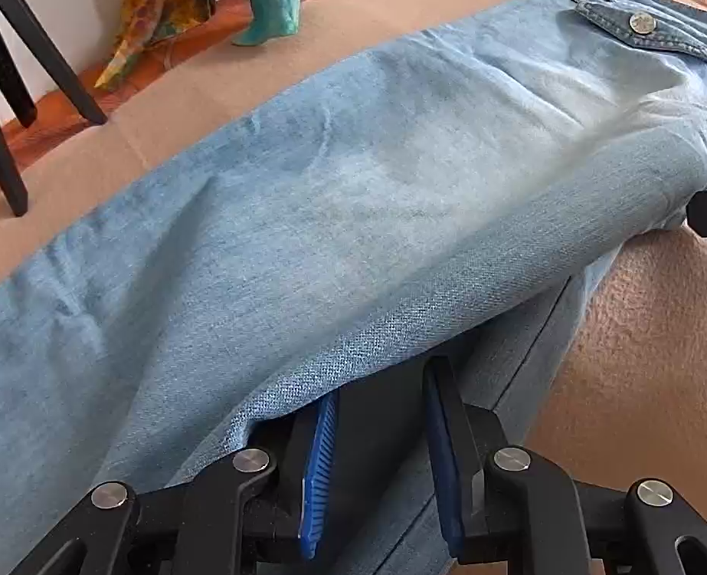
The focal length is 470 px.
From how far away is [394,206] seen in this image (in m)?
0.202

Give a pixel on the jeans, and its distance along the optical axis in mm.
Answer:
[312, 200], 201 mm

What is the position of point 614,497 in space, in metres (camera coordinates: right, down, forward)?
(0.046, 0.039, 0.069)

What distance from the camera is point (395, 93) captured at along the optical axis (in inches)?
9.34

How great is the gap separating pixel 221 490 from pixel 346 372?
42 millimetres

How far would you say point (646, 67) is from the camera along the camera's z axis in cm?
22.5

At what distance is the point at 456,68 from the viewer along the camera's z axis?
0.780 feet

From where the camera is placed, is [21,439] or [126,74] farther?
[126,74]

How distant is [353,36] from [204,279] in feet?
0.699

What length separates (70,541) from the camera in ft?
0.189

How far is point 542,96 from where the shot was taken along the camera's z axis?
231 mm

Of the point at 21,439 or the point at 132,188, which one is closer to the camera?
the point at 21,439

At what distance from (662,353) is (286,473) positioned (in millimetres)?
163

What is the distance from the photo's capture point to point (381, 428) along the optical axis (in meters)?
0.145

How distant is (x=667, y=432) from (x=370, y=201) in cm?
15.9

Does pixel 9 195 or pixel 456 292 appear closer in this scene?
pixel 456 292

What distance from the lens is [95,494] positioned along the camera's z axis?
68 millimetres

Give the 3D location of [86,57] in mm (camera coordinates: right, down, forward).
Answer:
(-215, -175, 295)
